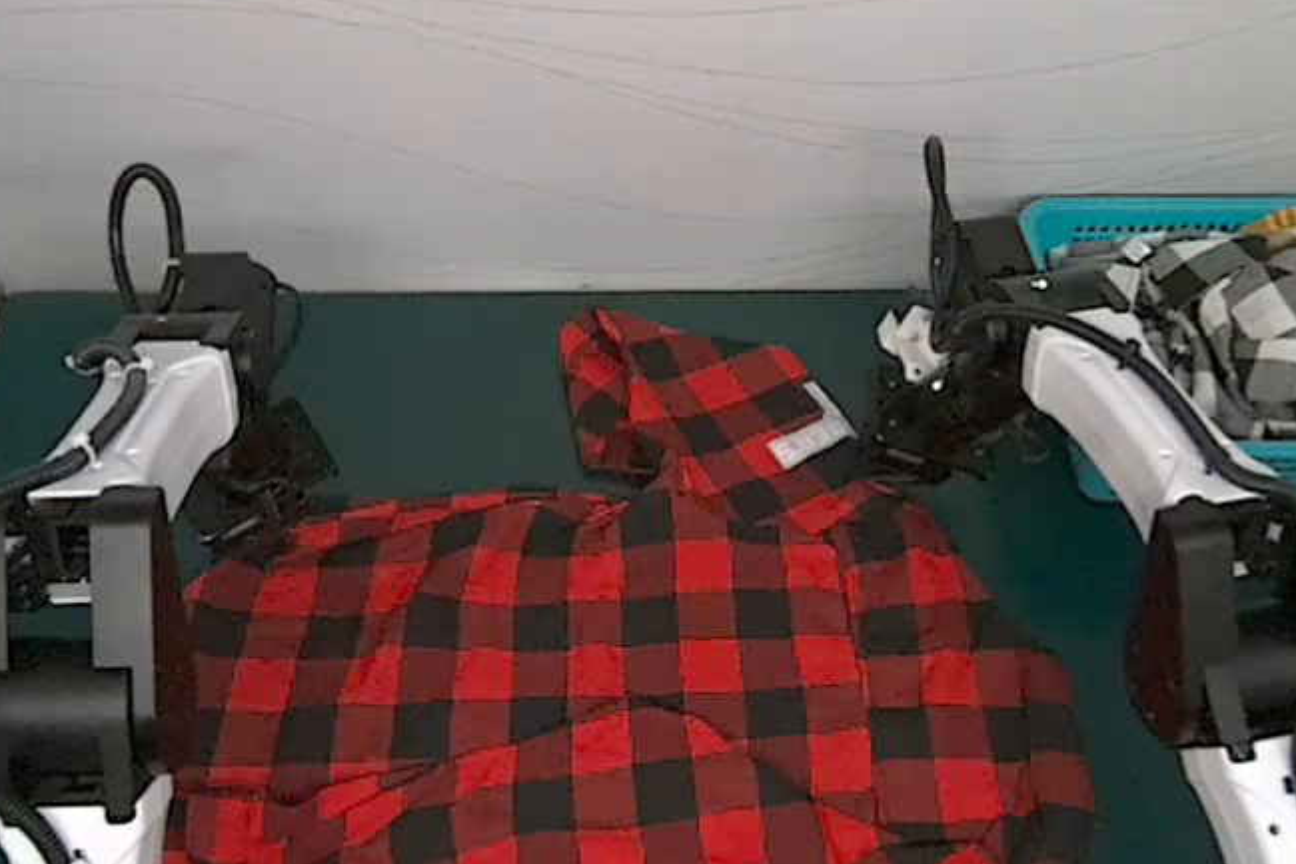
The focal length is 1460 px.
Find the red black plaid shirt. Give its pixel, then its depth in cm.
(711, 677), 100.3 cm
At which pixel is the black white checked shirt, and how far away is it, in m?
(1289, 320), 1.070 m
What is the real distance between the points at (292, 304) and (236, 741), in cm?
29.3
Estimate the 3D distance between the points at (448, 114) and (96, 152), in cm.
28.4
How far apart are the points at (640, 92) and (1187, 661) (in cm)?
61.6
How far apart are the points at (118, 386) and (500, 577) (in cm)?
37.7
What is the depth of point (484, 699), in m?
0.99
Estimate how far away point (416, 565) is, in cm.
104.9
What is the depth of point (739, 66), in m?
1.12
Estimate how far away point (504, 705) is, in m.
0.98
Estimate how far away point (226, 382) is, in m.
0.79
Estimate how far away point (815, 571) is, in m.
1.06
